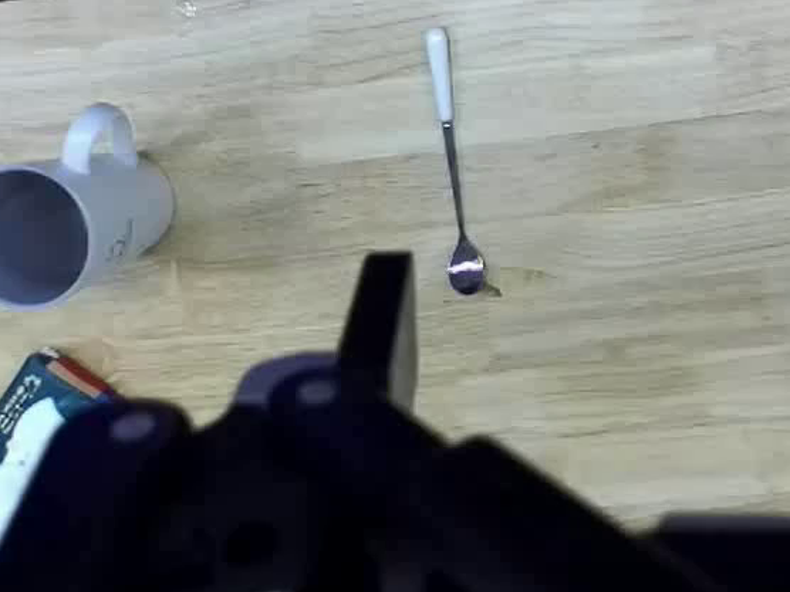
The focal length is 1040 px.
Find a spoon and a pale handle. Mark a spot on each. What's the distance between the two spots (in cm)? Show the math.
Spoon: at (465, 269), depth ~ 68.9 cm
Pale handle: at (434, 34), depth ~ 67.4 cm
Gap in the image plane ~ 15.5 cm
Depth gap = 68.9 - 67.4 = 1.5 cm
Distance = sqrt(gap in the image plane**2 + depth gap**2) = sqrt(15.5**2 + 1.5**2) = 15.6 cm
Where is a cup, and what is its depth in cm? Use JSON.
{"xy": [29, 244], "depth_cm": 65.5}
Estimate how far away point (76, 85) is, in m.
0.71
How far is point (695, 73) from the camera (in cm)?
66.2
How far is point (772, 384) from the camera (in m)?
0.69
